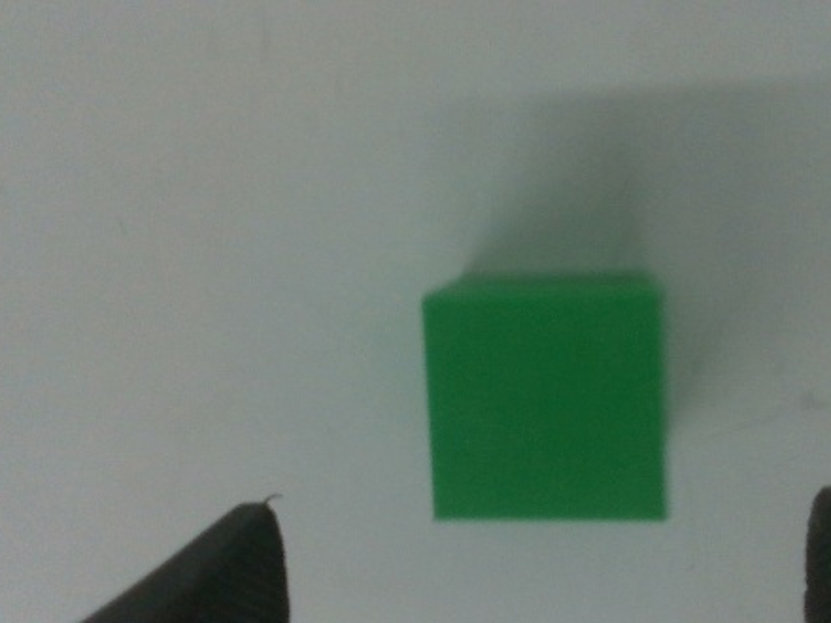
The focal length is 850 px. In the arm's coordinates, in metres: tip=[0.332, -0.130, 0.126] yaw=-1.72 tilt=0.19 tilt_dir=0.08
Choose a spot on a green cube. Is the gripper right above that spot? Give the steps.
Green cube: pixel (544, 370)
Where the gripper would land: (549, 433)
Error right in the image ≈ 0.000 m
Error up in the image ≈ 0.013 m
Image right, in the arm's axes = (cos(yaw), sin(yaw)) = (cos(-1.72), sin(-1.72)) = (-0.149, -0.989)
Image up, in the arm's axes = (-sin(yaw), cos(yaw)) = (0.989, -0.149)
Move = error right · image right + error up · image up = 0.000 · (-0.149, -0.989) + 0.013 · (0.989, -0.149) = (0.013, -0.002) m
New position = tip + move = (0.332, -0.130) + (0.013, -0.002) = (0.345, -0.132) m
Distance to move = √(0.013² + (-0.002)²) = 0.013 m
Lined up (within 0.02 m)? 0.013 < 0.02, so yes
